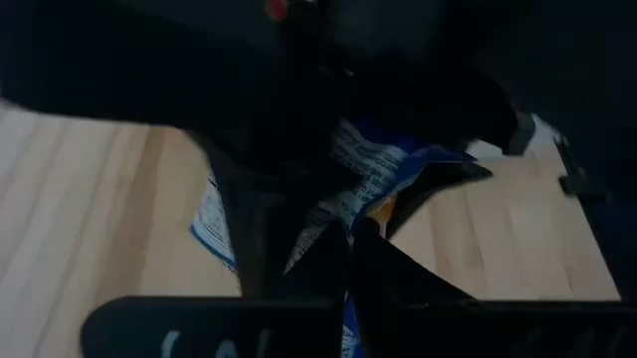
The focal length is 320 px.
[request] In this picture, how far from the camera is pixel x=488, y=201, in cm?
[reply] 34.2
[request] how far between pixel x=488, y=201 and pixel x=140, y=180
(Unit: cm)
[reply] 33.8
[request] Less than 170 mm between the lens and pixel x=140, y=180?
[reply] no
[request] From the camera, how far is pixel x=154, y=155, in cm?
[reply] 27.9
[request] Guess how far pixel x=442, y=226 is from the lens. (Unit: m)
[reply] 0.314
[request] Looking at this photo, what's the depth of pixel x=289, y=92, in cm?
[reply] 6.1
